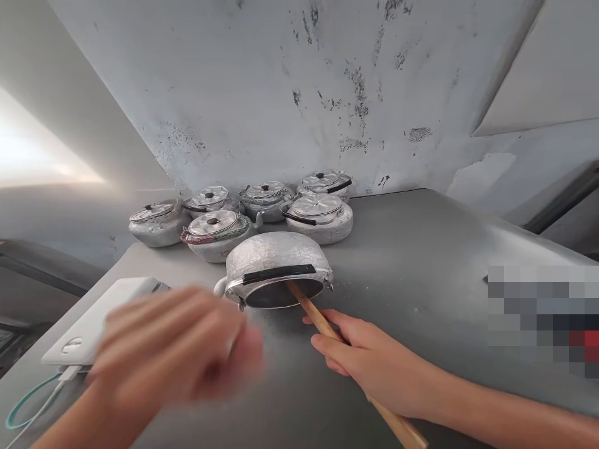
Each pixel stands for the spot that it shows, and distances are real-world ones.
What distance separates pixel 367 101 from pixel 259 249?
1.655 ft

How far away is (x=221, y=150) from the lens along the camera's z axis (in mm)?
501

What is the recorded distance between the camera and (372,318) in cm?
28.6

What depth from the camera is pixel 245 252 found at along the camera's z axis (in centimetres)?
25.4

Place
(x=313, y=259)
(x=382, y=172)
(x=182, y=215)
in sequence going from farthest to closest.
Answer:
1. (x=382, y=172)
2. (x=182, y=215)
3. (x=313, y=259)

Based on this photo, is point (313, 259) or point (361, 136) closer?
point (313, 259)

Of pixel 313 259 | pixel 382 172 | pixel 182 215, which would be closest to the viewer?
pixel 313 259

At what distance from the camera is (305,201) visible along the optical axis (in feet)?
1.369

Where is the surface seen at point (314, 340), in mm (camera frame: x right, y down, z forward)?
(17, 173, 222)

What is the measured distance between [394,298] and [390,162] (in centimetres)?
49.5

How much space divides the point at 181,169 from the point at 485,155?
0.878 metres

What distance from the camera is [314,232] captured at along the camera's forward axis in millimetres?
385

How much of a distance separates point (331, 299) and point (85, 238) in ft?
3.272

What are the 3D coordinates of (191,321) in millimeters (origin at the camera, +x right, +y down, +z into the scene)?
(-61, 73, 110)

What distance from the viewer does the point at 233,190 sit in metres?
0.603

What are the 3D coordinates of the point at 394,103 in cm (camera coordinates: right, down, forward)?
(21.8, -36.9, 45.7)

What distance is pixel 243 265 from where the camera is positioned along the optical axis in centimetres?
24.2

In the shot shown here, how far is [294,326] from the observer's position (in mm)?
290

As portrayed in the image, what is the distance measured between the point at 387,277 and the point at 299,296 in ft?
0.531

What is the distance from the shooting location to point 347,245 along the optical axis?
1.356 feet

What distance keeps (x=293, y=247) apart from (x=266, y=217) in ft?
0.856
